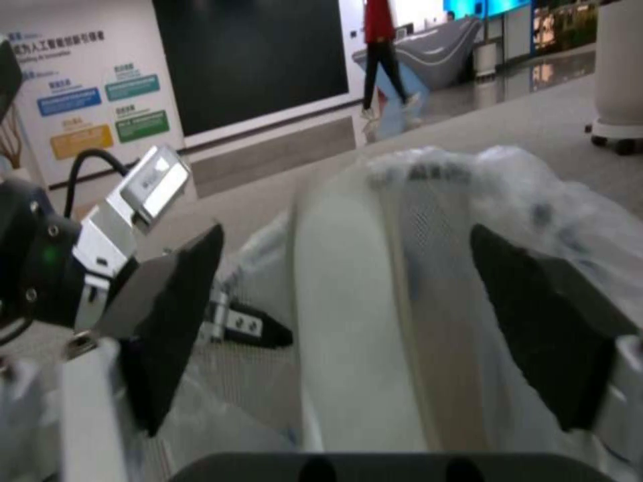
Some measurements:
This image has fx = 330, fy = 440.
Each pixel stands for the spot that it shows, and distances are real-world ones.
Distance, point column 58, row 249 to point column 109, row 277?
Approx. 3 centimeters.
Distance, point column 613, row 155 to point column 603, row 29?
Approx. 40 centimeters.
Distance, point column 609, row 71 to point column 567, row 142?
Approx. 36 centimeters.
